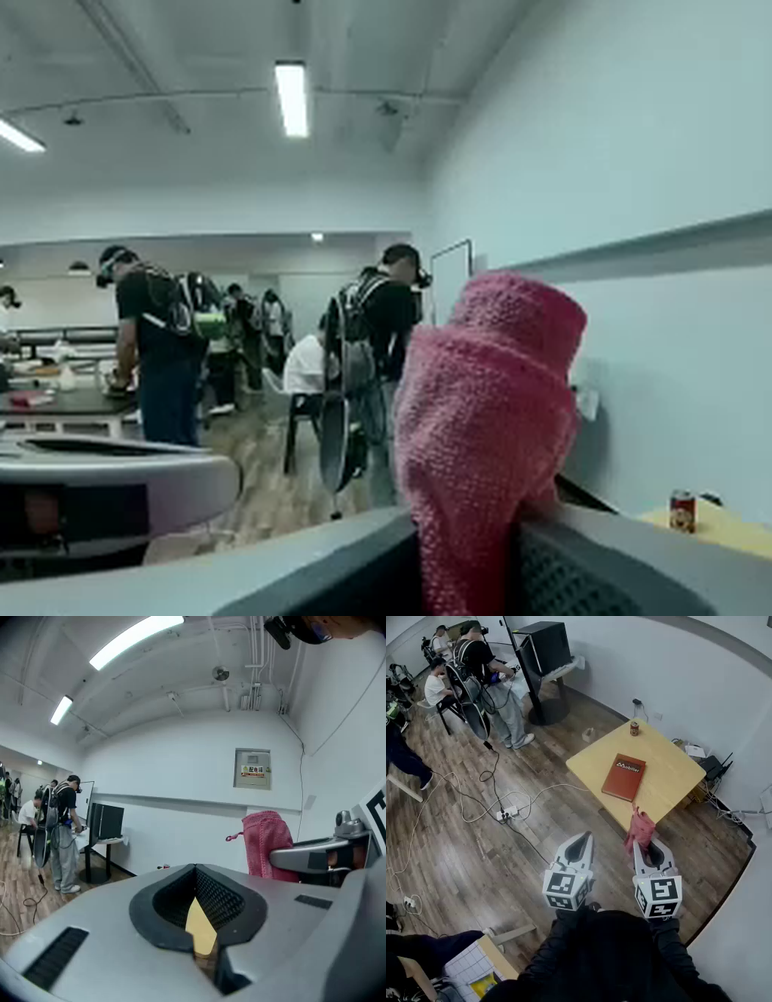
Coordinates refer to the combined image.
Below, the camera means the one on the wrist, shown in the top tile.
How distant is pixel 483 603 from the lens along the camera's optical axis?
0.280 feet

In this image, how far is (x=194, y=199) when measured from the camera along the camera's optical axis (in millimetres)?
4493

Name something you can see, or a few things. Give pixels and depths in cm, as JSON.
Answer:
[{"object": "cloth", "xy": [483, 421], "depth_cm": 9.3}]

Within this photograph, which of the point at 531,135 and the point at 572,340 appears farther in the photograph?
the point at 531,135

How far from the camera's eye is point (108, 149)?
14.079ft

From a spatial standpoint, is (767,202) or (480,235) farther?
(480,235)

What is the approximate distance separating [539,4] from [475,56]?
0.784 meters

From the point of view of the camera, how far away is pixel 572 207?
1942 millimetres

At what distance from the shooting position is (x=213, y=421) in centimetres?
437.9

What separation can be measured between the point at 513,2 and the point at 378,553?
2.956 metres

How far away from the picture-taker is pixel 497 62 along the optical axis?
2.733 metres

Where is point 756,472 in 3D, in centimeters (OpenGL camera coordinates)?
(125.2, -60.3, -104.7)

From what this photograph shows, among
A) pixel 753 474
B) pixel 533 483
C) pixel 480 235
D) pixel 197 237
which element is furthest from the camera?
pixel 197 237

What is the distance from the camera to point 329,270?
16.813 feet

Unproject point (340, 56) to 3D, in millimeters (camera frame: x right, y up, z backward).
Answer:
(-429, 2013, -3088)

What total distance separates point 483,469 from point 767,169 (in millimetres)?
1385

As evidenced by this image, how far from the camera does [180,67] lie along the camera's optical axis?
3.341 m

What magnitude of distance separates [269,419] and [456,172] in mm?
3188
